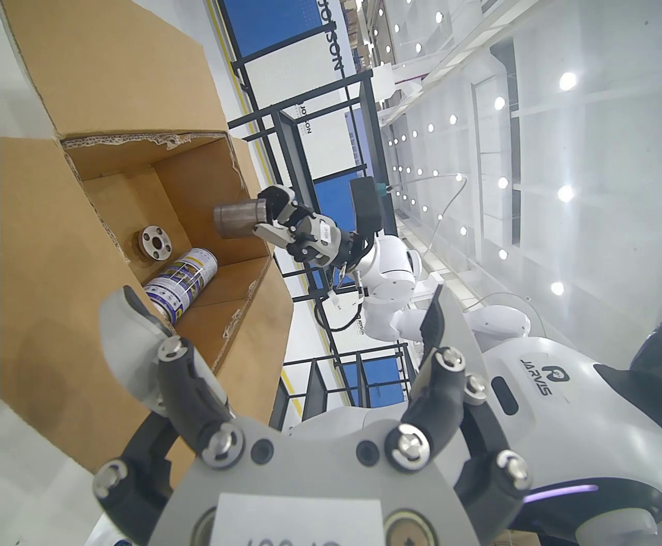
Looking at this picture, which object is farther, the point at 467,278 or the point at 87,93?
the point at 467,278

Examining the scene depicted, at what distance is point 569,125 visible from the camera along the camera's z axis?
10.148 feet

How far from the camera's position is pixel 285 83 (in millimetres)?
2623

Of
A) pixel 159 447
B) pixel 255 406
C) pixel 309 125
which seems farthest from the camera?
pixel 309 125

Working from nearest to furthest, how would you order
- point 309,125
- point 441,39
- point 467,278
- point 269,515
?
1. point 269,515
2. point 309,125
3. point 441,39
4. point 467,278

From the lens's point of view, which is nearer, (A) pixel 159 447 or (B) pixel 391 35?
(A) pixel 159 447

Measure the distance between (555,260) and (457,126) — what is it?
9.983 ft

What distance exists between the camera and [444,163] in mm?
5227

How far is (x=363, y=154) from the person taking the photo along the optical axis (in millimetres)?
2876

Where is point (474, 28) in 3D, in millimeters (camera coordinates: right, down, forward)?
(2325, -3665, 3288)

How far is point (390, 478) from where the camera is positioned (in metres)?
0.05

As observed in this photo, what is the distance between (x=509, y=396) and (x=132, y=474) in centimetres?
47.4

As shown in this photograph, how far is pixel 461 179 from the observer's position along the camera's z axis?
4.97 m

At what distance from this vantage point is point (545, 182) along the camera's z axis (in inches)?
141.89

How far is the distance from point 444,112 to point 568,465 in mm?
6250

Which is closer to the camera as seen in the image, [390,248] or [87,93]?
[87,93]

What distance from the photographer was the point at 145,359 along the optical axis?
0.08 m

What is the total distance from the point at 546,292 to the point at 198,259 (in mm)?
5521

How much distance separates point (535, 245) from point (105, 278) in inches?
216.87

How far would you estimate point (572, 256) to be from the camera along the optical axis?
3.55m

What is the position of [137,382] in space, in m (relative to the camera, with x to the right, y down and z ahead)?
(-0.057, 0.033, 0.076)

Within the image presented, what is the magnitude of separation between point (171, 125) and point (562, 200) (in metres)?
5.08

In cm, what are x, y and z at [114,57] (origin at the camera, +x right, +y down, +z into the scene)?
(-16.8, -18.3, 18.5)
